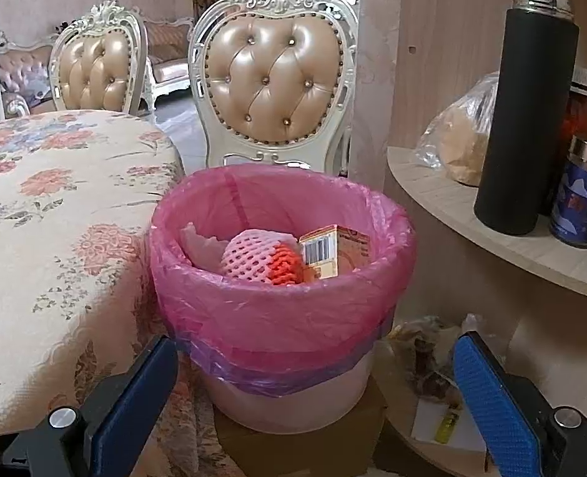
Operator: Need depth of the spot at 32,27 from the camera. Give it in metres. Answer in JSON.
Robot: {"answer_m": 2.681}
Operator: Need depth of the spot at 150,62 from the camera. Give it in metres. Answer in JSON.
Robot: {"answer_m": 3.707}
Operator: Need depth of the spot at 550,416 from the camera. Give it in metres. Answer in JSON.
Robot: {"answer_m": 0.064}
Operator: Need depth of the spot at 124,280 from the camera. Give it in metres. Answer in JSON.
Robot: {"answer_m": 0.313}
Operator: Need depth of the spot at 266,238 from the camera. Give it in metres. Answer in JSON.
Robot: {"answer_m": 0.371}
Operator: Need depth of the spot at 122,99 from the camera. Give it in metres. Answer in JSON.
Robot: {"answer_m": 1.292}
